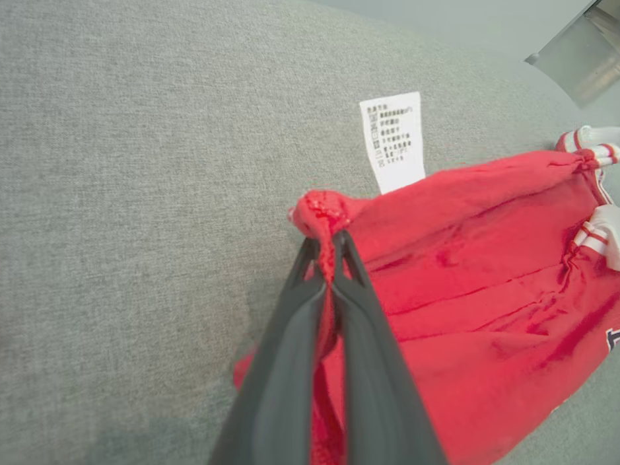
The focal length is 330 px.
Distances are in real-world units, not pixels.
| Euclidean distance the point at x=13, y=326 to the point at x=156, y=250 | 55 mm |
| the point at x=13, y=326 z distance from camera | 115 mm |
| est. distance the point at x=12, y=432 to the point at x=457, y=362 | 190 mm |
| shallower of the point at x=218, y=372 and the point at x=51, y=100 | the point at x=218, y=372 |
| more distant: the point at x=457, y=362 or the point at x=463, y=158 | the point at x=463, y=158 |
